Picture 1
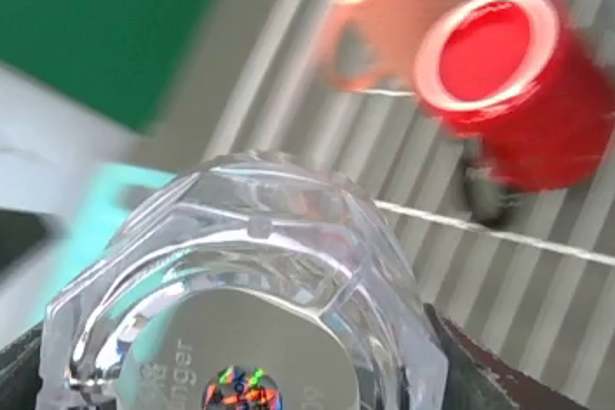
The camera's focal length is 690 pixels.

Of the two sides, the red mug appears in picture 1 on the right.
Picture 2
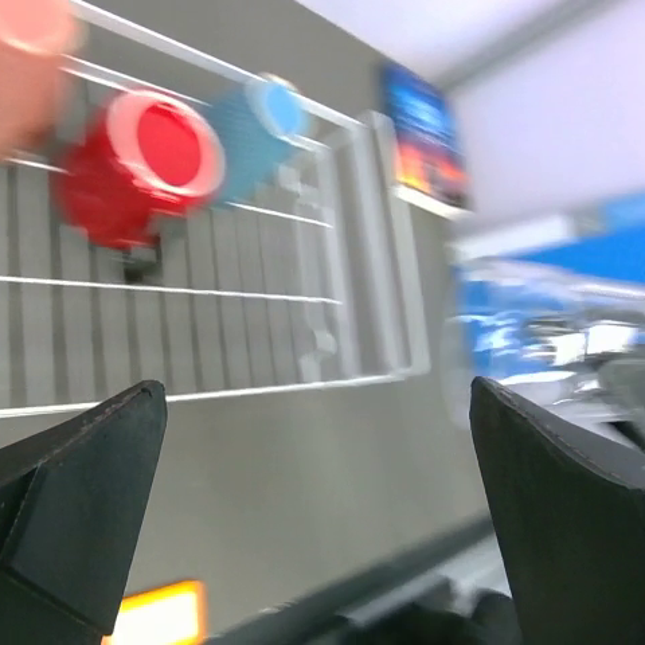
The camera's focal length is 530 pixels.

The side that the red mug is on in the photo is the left.
